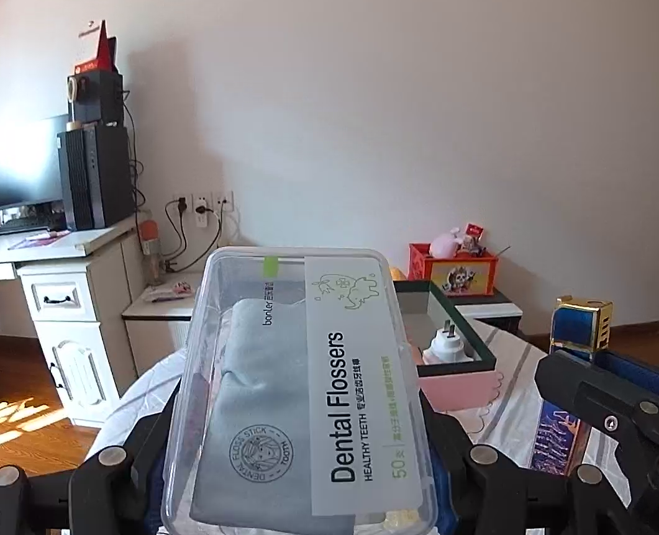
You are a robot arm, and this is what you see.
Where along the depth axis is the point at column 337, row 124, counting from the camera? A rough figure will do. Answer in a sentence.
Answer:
The scene depth at the point at column 337, row 124 is 5ft.
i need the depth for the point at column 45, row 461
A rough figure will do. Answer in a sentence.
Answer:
Looking through the camera, the point at column 45, row 461 is about 3ft away.
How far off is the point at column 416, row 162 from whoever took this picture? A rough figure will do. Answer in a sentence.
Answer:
In camera coordinates, the point at column 416, row 162 has a depth of 5ft.
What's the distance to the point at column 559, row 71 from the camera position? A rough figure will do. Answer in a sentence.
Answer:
In camera coordinates, the point at column 559, row 71 has a depth of 5ft.
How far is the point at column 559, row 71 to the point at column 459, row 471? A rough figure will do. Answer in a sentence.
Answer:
The distance of the point at column 559, row 71 from the point at column 459, row 471 is about 7ft.
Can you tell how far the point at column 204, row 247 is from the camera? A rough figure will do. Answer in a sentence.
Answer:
From the viewpoint of this photo, the point at column 204, row 247 is 5ft away.
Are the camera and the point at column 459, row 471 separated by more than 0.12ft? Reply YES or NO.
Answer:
YES
